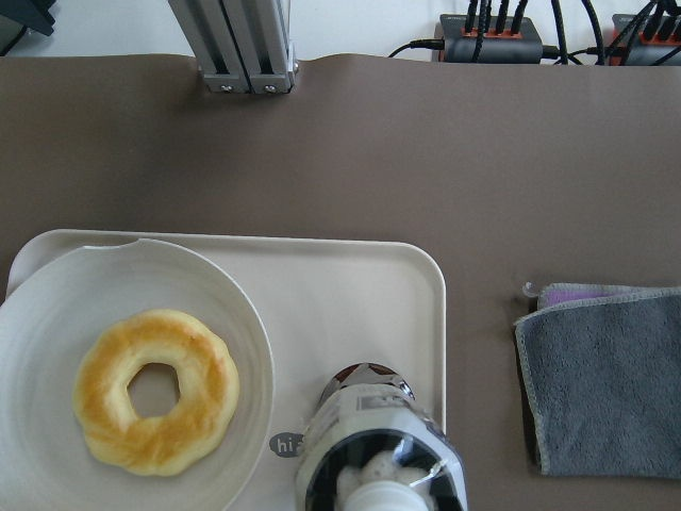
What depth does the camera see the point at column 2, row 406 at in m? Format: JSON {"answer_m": 0.325}
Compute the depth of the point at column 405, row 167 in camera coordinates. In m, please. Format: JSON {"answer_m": 0.372}
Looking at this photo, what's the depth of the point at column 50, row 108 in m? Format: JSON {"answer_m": 0.381}
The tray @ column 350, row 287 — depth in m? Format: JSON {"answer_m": 0.353}
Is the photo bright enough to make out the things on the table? Yes, the lighting is bright enough to see the things on the table clearly.
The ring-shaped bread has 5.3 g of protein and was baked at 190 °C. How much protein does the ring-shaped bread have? 5.3 g
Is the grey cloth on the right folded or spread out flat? Folded
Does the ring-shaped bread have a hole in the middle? Yes, it does
